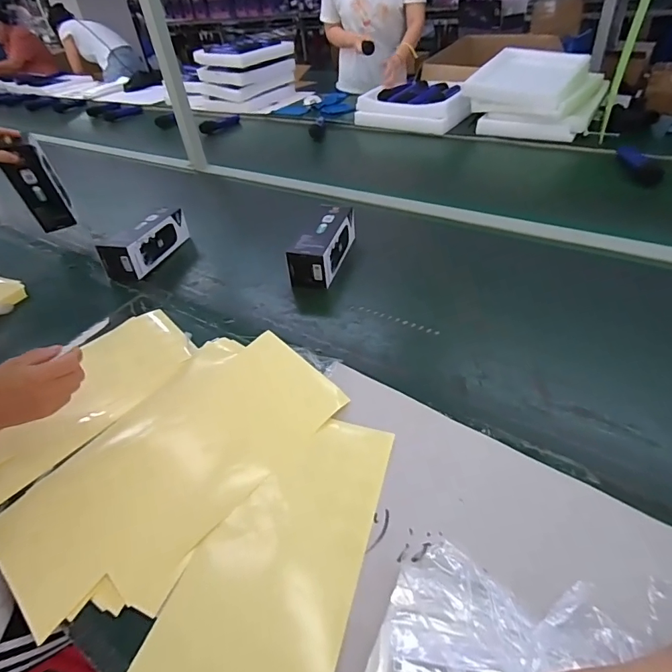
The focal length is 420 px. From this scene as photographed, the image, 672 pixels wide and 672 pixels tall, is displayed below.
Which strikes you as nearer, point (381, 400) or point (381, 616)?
point (381, 616)

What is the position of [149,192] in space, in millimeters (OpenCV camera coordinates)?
(-615, -480, 1363)

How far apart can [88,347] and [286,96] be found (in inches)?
71.24

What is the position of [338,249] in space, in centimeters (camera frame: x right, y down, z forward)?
(0.5, -17.1, 81.1)

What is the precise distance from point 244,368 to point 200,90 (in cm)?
185.9

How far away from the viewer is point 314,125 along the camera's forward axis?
5.037 ft

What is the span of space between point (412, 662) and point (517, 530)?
0.538 feet

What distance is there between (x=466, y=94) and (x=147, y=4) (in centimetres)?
99.6

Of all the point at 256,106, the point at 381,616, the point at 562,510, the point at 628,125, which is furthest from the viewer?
the point at 256,106

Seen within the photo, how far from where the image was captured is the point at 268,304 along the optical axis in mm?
766

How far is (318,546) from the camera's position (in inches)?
18.02

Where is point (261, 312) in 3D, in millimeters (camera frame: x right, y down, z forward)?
(-132, -44, 746)

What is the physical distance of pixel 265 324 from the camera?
0.719 metres

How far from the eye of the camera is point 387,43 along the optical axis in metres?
1.749

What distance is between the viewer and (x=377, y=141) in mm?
1545

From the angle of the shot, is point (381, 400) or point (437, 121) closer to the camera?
point (381, 400)

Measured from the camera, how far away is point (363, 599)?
39.9 cm

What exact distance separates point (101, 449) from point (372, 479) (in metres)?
0.340

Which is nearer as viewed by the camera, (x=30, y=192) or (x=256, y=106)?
(x=30, y=192)

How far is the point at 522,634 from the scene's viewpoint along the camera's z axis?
0.344 m

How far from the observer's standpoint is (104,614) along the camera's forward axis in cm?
41.2

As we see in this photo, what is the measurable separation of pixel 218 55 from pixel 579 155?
152.0 cm

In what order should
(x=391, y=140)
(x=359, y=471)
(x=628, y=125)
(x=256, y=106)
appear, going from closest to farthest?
(x=359, y=471) → (x=628, y=125) → (x=391, y=140) → (x=256, y=106)
